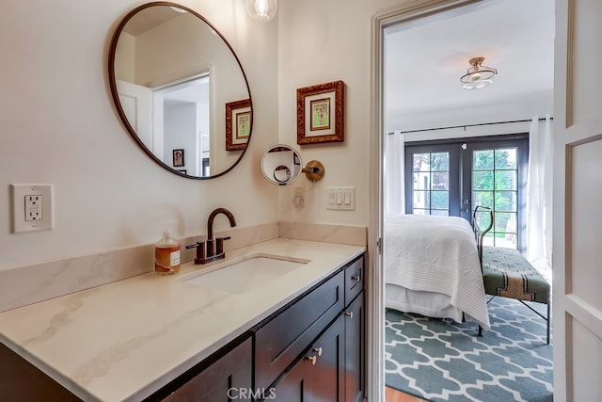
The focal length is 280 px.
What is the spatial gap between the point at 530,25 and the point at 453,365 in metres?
2.49

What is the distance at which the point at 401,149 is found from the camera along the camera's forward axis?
484cm

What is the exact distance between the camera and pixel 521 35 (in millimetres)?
2242

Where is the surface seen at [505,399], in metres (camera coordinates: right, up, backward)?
(1.10, -1.07, -1.53)

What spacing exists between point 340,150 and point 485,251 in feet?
7.20

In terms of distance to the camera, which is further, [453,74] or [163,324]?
[453,74]

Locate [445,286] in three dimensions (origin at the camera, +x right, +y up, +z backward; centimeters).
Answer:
(117, -70, -230)

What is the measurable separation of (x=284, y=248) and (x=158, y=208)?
597mm

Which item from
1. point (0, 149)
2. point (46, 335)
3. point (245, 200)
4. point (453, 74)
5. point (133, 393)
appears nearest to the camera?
point (133, 393)

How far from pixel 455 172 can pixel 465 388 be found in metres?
3.63

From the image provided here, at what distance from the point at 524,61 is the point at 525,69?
0.75ft

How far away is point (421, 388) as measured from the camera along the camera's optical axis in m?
1.61

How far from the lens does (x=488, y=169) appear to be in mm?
4332

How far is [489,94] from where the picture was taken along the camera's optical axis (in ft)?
12.2

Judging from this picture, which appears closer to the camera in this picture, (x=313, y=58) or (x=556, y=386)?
(x=556, y=386)

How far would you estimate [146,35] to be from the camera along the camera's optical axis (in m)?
1.00

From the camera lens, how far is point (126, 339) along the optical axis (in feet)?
1.76

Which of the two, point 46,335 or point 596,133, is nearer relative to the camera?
point 46,335

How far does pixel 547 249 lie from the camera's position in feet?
12.9

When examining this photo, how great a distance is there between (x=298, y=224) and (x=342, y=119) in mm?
623

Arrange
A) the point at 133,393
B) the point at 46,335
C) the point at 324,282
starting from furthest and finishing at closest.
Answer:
1. the point at 324,282
2. the point at 46,335
3. the point at 133,393

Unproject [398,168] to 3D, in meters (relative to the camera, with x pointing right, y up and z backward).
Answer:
(1.67, 0.55, -4.87)

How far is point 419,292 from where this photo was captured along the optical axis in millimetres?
2441
